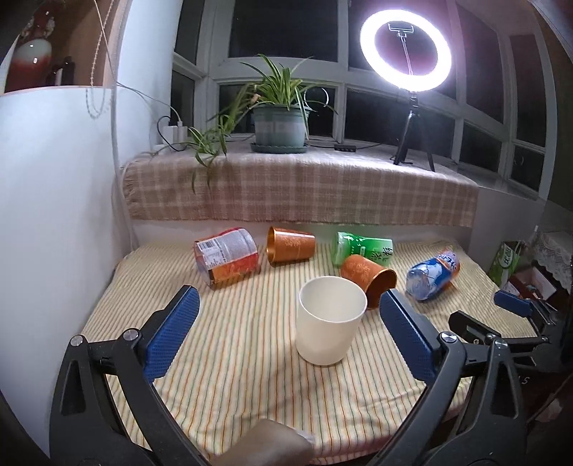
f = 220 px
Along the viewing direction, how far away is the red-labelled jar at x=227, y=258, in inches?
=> 13.5 in
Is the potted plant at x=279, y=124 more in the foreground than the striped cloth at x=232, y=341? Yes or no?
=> no
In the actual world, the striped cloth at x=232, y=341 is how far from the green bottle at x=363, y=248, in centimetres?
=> 28.3 cm
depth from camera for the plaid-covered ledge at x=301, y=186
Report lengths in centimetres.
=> 43.7 cm
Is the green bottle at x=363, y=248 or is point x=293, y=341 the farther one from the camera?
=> the green bottle at x=363, y=248
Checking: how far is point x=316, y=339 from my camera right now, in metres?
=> 0.212 m
